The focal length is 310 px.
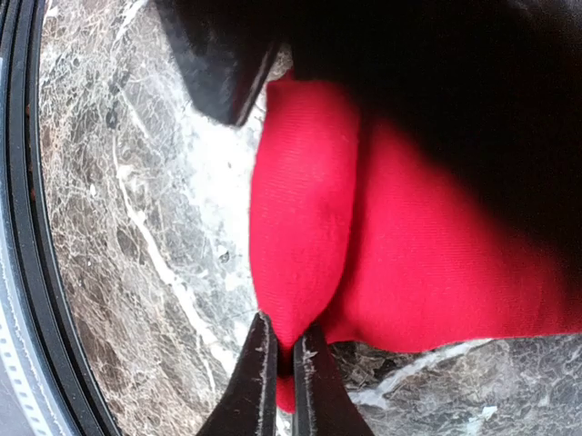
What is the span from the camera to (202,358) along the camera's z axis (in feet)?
0.360

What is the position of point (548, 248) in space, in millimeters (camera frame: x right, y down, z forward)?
(84, 9, 73)

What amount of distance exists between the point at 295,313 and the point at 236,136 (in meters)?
0.063

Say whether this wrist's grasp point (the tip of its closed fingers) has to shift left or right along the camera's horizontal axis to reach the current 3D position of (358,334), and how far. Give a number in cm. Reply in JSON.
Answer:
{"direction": "right", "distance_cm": 2.2}

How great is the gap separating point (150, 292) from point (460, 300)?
4.37 inches

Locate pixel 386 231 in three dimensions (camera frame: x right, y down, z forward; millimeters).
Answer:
(30, 3, 84)

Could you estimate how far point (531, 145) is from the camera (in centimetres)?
7.5

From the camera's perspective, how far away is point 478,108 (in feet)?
0.263

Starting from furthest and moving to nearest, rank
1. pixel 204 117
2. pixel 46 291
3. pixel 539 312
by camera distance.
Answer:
pixel 46 291 > pixel 204 117 > pixel 539 312

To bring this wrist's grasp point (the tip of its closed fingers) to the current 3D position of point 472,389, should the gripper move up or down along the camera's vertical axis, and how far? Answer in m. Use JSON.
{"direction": "down", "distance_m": 0.029}

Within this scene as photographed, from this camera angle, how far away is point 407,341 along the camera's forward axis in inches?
3.23

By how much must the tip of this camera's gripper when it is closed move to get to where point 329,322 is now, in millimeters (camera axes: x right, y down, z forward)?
(13, 1, 7)

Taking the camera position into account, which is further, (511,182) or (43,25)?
(43,25)

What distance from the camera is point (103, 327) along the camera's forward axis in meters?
0.124

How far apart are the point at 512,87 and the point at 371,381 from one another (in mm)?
110

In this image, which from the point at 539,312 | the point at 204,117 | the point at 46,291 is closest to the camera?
the point at 539,312

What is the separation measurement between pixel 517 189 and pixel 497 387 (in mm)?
69

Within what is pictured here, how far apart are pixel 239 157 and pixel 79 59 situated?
117 mm

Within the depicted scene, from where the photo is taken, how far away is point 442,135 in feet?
0.270

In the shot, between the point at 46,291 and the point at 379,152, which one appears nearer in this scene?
the point at 379,152

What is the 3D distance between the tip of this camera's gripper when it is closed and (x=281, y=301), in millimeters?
13

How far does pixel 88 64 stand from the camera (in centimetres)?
12.5

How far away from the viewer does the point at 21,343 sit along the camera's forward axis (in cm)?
14.3

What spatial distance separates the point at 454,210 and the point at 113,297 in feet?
0.446

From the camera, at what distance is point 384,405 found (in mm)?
92

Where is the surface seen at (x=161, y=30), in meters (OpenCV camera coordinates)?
(-0.053, -0.083, 0.113)
